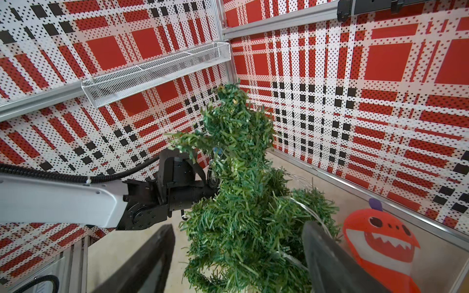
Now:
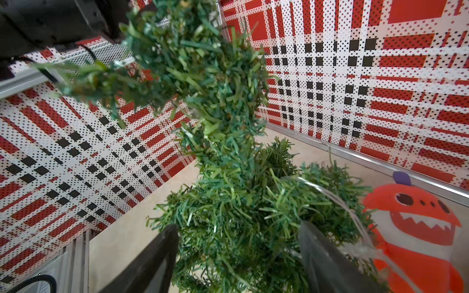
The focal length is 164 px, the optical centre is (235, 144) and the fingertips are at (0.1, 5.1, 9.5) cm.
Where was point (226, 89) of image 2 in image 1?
[251, 143]
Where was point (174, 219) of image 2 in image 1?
[199, 223]
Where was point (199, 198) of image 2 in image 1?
[220, 208]
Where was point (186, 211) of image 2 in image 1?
[209, 217]
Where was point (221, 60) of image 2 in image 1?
[249, 127]
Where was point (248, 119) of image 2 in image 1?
[261, 159]
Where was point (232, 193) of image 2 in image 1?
[246, 206]
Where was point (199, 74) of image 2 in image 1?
[236, 134]
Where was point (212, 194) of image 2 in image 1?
[232, 206]
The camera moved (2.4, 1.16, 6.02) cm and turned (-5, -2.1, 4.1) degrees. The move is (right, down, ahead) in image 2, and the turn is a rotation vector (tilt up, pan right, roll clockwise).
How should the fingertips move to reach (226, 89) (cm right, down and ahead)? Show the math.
In image 1: (251, 143)
Lens distortion: small, but non-square pixels can throw off triangulation
Depth by eye ≈ 9.3 cm
Right of the camera ≈ -0.5 cm
Down from the camera ≈ -2.9 cm
From the fingertips = (right, down, depth) - fingertips = (-0.5, -2.9, 9.3) - (0.1, 5.1, 9.5) = (-0.6, -8.0, -0.2) cm
Between the fingers? no
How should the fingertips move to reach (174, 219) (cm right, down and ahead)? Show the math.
In image 1: (199, 223)
Lens distortion: small
With the camera's turn undone = (199, 223) rotated by (5, 2.1, -4.1) degrees = (211, 208)
Shift in x = 211 - 174 = 37 px
Pixels from centre = 211 - 235 = -24 px
Depth = (focal length × move right - pixels from centre × move ahead) / shift = (164 × 2.4 - (-24) × 6.02) / 37 = (393.6 - (-144.48)) / 37 = 538.08 / 37 = 14.5 cm
Right of the camera ≈ -5.4 cm
Down from the camera ≈ 6.2 cm
From the fingertips = (right, down, depth) - fingertips = (-5.4, 6.2, 14.5) - (0.1, 5.1, 9.5) = (-5.5, 1.1, 5.0) cm
Between the fingers? no
